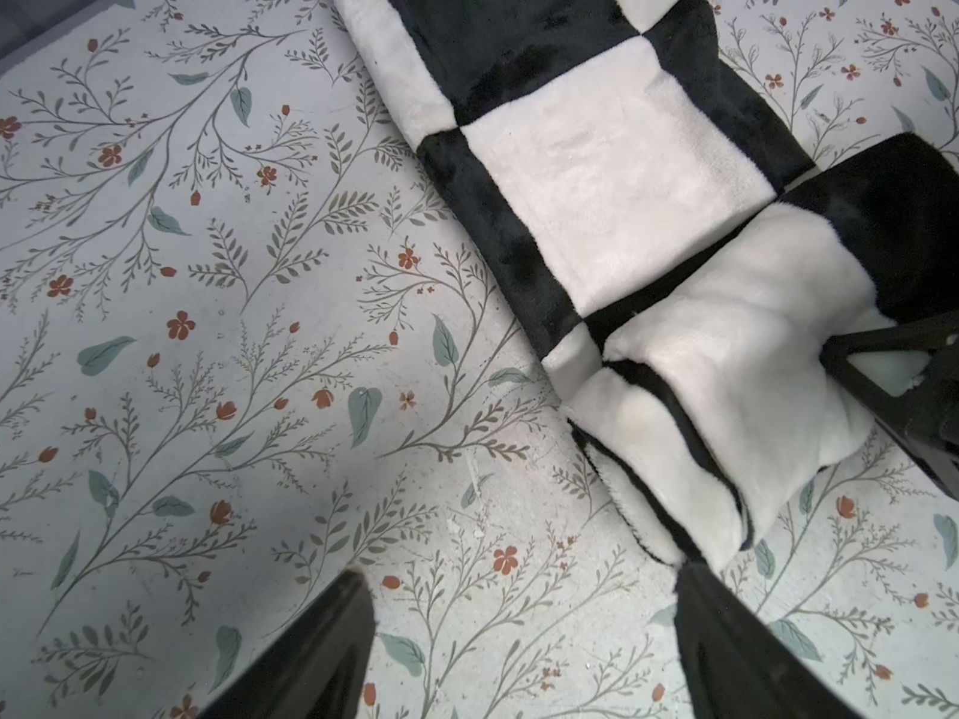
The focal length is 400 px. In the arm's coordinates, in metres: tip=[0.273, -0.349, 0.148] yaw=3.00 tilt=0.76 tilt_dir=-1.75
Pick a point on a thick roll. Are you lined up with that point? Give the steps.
Thick roll: pixel (723, 386)
Spot straight below the gripper: (511, 529)
Error right in the image ~ 0.094 m
Error up in the image ~ 0.061 m
Image right, in the arm's axes = (cos(yaw), sin(yaw)) = (cos(3.00), sin(3.00)) = (-0.990, 0.141)
Image up, in the arm's axes = (-sin(yaw), cos(yaw)) = (-0.141, -0.990)
Move = error right * image right + error up * image up = 0.094 * (-0.990, 0.141) + 0.061 * (-0.141, -0.990) = (-0.102, -0.047) m
New position = tip + move = (0.273, -0.349) + (-0.102, -0.047) = (0.171, -0.396) m
Distance to move = sqrt((-0.102)**2 + (-0.047)**2) = 0.112 m
Lined up (within 0.02 m)? 0.112 >= 0.02, so no
